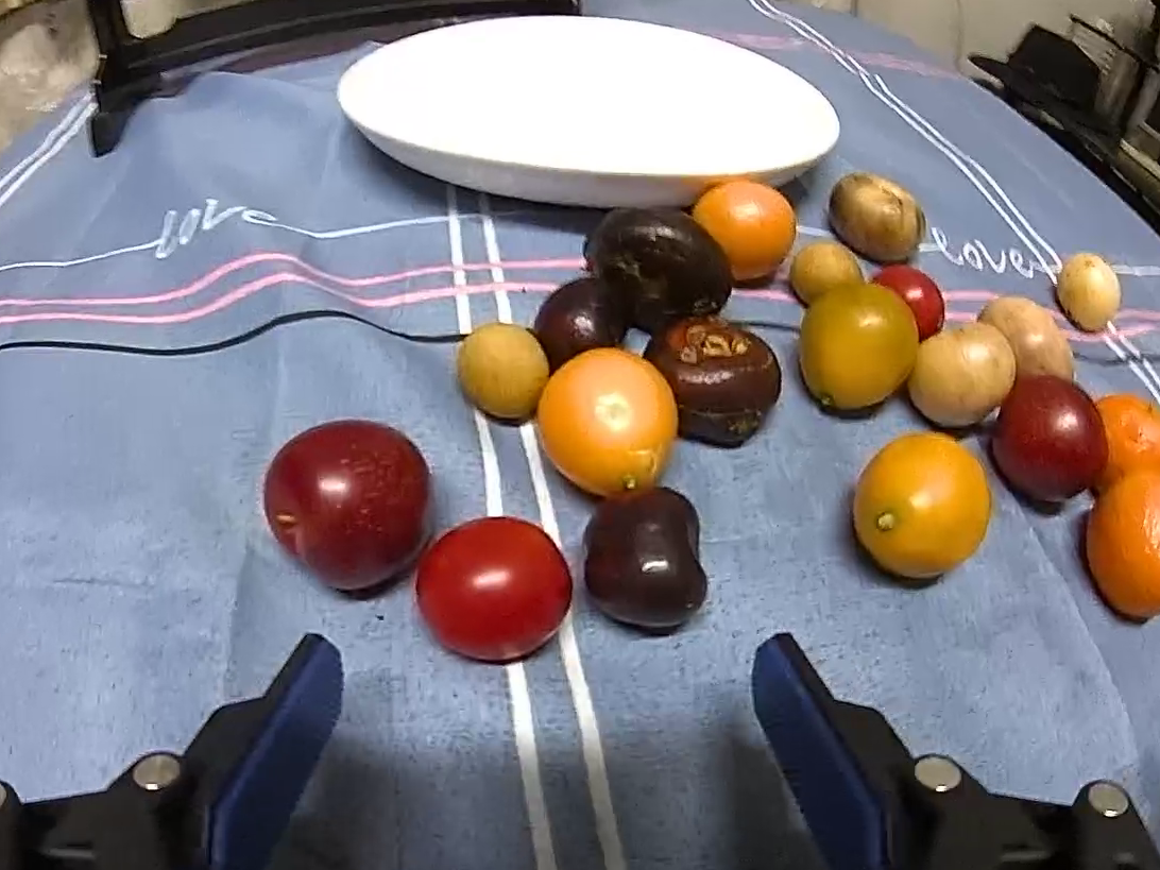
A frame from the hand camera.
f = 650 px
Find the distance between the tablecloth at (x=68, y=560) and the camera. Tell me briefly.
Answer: The tablecloth at (x=68, y=560) sits about 145 millimetres away.
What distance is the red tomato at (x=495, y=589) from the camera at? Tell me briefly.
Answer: That's 129 millimetres.
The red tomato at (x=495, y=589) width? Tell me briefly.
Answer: It measures about 33 millimetres.
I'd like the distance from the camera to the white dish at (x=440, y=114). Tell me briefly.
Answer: About 310 millimetres.
